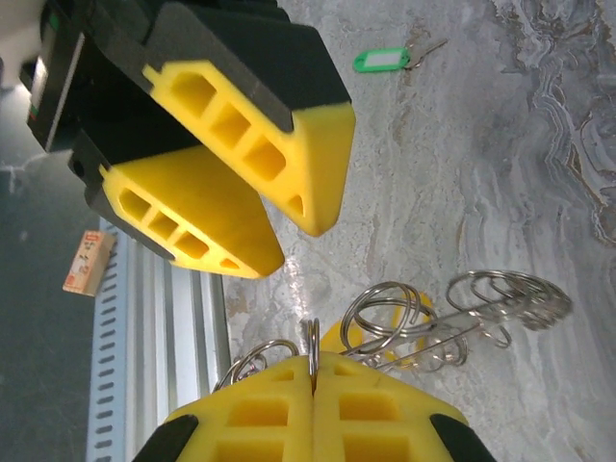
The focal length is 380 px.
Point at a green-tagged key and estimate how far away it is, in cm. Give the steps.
Position in the image: (380, 60)
Opposite edges: (354, 63), (410, 57)
Size in the image = √((410 - 354)² + (63 - 57)²) = 56 px
Real size ≈ 4.9 cm
Distance from the camera = focal length · real size / size in the image = 380 · 4.9 / 56 = 33.3 cm
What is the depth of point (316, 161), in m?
0.097
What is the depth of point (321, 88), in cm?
10.6
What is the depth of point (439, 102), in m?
0.283
